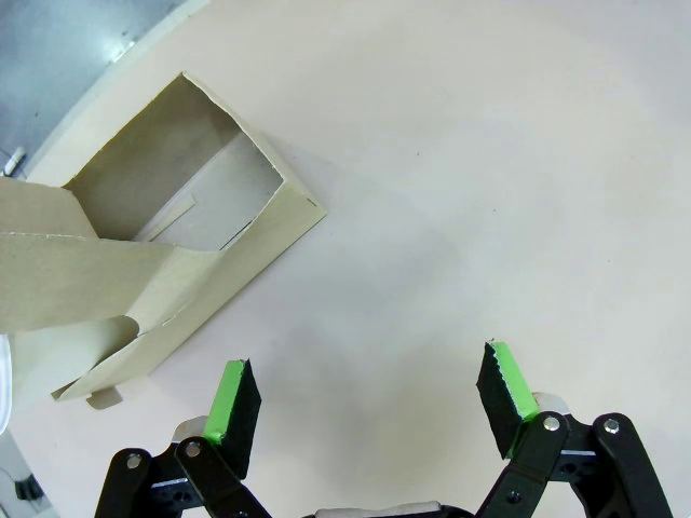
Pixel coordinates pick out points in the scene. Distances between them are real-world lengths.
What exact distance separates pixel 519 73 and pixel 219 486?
0.280m

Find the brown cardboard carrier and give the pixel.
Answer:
(163, 248)

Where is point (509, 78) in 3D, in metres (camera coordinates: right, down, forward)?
(0.112, -0.127, 0.230)

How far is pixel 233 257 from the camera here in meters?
0.193

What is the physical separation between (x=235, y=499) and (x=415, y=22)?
29.2 centimetres

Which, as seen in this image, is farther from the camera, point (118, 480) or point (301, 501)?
point (301, 501)

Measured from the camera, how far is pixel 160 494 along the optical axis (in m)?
0.084

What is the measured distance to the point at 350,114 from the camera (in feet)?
0.802

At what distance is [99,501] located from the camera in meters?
0.070

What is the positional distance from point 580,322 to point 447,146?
0.461 feet

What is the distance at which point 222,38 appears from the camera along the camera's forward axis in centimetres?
26.3

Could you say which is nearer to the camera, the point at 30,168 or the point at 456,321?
the point at 456,321

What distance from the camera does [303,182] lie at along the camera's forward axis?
0.809 ft

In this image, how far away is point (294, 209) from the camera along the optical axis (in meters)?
0.199

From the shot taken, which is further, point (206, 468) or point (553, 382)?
point (553, 382)

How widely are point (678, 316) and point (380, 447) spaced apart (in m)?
0.229

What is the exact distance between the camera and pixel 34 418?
275 mm

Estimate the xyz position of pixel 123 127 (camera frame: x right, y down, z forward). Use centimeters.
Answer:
(-11.2, -6.9, 16.8)
